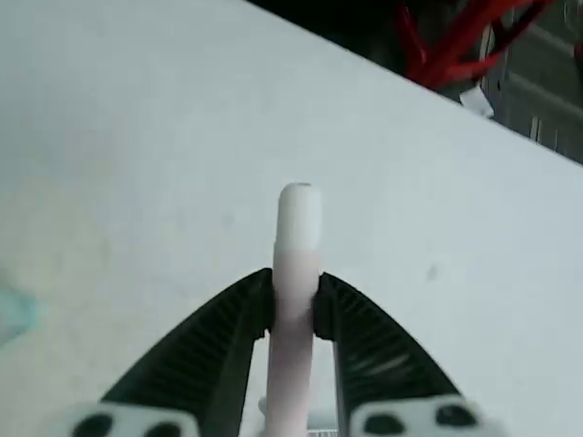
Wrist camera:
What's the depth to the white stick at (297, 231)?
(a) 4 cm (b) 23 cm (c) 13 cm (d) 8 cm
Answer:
c
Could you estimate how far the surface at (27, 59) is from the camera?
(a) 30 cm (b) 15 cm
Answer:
a
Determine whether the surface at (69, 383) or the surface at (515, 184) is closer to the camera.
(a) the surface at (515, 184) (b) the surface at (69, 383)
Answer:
b
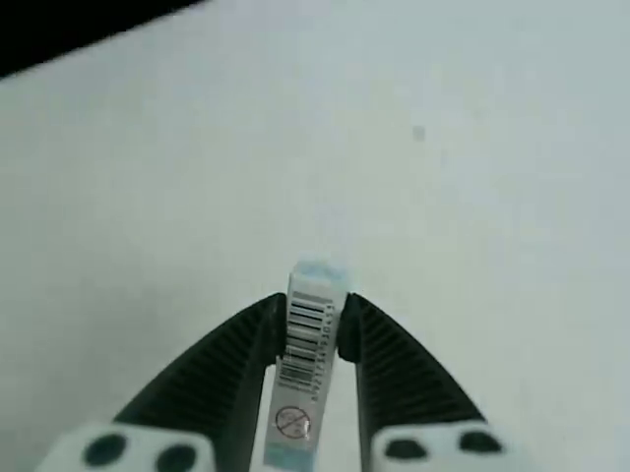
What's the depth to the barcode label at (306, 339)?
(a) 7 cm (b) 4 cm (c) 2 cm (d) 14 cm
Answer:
d
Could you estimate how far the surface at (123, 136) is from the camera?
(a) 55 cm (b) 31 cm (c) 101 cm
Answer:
b
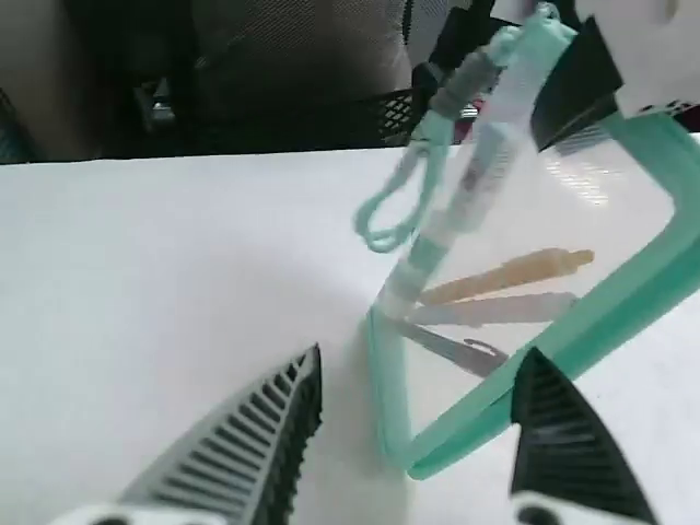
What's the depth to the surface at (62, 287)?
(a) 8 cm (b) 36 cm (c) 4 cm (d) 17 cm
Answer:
b
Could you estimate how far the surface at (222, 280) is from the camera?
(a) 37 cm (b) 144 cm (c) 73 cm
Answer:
a
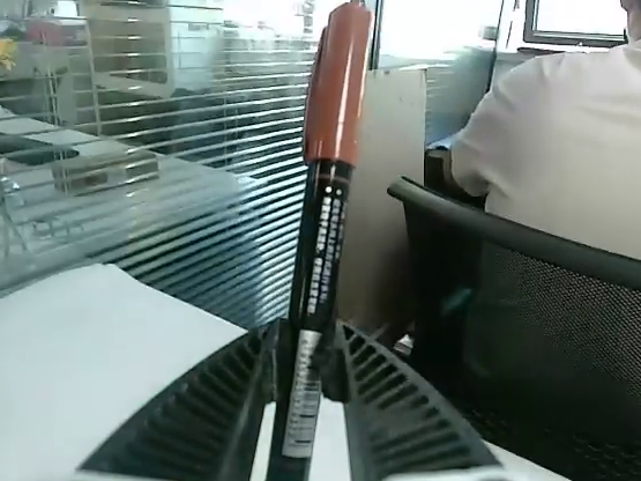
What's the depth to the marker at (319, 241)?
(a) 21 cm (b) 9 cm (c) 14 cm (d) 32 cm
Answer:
c
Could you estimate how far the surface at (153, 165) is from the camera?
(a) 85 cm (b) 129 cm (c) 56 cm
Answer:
a
